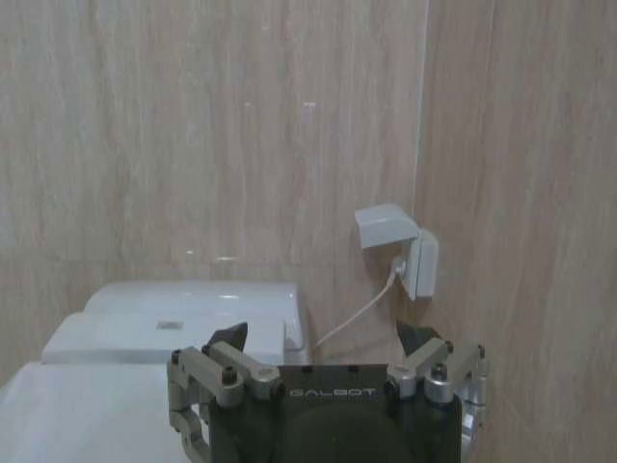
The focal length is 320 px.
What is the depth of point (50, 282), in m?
0.76
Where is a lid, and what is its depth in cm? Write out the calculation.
Position in the image: (89, 338)
Opposite edges: (51, 337), (283, 338)
Apparent size = √((283 − 51)² + (338 − 337)²) = 232 px
Real size ≈ 37.0 cm
Depth = focal length × real size ÷ apparent size = 320 × 37.0 ÷ 232 = 51.0 cm
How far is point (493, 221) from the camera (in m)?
0.45
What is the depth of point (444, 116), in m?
0.60
